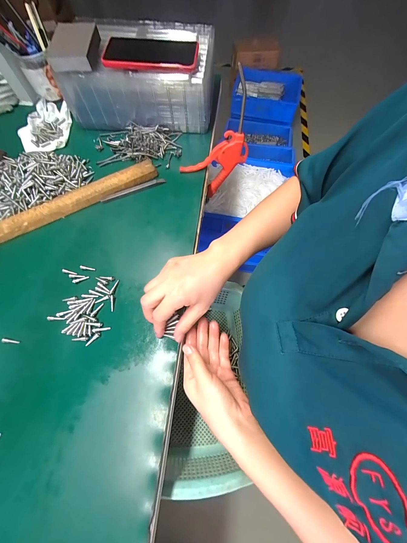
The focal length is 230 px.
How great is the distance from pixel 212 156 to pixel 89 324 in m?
0.347

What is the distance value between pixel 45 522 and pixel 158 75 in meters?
0.626

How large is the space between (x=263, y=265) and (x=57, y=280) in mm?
316

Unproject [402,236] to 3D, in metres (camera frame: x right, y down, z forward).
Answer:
(0.117, -0.020, 0.137)

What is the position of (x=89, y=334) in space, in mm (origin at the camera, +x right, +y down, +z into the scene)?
(-162, 89, 329)

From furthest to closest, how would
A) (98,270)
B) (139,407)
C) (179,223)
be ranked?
(179,223)
(98,270)
(139,407)

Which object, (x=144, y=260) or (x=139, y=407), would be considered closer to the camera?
(x=139, y=407)

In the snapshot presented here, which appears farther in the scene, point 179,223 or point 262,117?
point 262,117

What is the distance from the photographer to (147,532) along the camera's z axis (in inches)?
9.80

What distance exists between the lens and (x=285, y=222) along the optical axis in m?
0.337

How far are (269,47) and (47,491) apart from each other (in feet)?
6.341

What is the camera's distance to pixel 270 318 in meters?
0.213

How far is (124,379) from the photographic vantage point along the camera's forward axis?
0.311 metres

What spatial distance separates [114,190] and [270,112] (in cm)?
132.0

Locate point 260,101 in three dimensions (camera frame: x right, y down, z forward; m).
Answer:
(0.325, -0.964, 1.324)

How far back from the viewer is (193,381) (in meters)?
0.295

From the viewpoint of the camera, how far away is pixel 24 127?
0.469 metres

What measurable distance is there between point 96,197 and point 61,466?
1.267 ft

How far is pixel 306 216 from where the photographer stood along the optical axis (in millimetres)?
248

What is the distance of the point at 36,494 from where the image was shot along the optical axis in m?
0.264

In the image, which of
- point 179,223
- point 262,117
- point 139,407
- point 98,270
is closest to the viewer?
point 139,407

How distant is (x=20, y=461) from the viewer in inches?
10.88

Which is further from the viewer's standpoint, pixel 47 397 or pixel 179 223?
pixel 179 223
